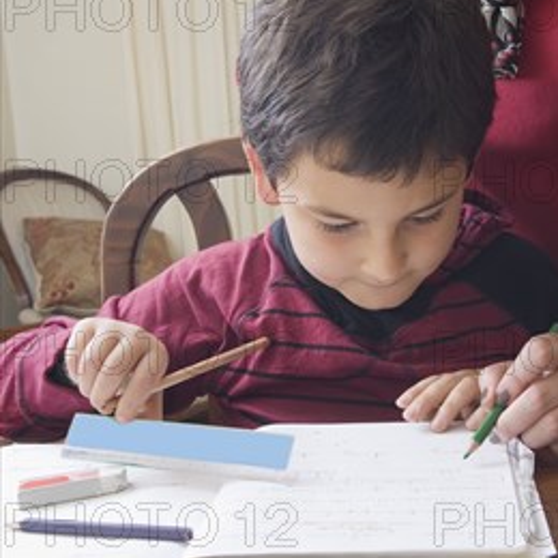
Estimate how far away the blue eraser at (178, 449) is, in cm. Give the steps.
Opposite edges: (66, 436), (292, 456)
Real size across the view ~ 16.1 cm
Apparent size = sqrt((292 - 66)**2 + (456 - 436)**2) = 227 px
Focal length ~ 1110 px
Distance = focal length * real size / apparent size = 1110 * 16.1 / 227 = 78.7 cm
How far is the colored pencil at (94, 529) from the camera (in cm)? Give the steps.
Opposite edges: (16, 526), (192, 535)
Real size across the view ~ 10.7 cm
Apparent size = sqrt((192 - 16)**2 + (535 - 526)**2) = 176 px
Distance = focal length * real size / apparent size = 1110 * 10.7 / 176 = 67.5 cm
